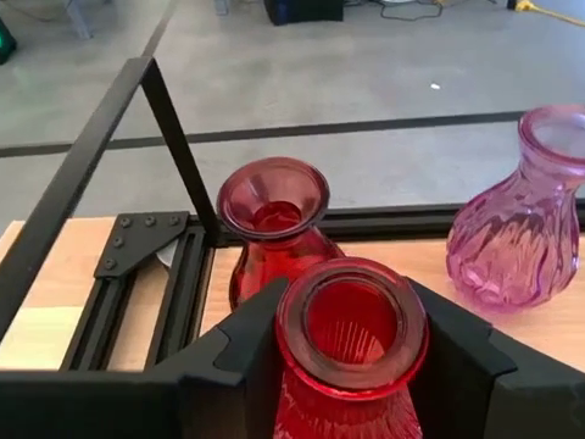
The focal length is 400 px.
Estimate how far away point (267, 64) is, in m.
2.026
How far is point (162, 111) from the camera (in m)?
0.181
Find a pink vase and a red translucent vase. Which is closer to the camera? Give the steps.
Pink vase: pixel (513, 232), depth ≈ 17.8 cm
Red translucent vase: pixel (351, 327), depth ≈ 8.7 cm
Comparison: 8.7 < 17.8
Answer: red translucent vase
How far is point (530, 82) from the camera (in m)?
1.749
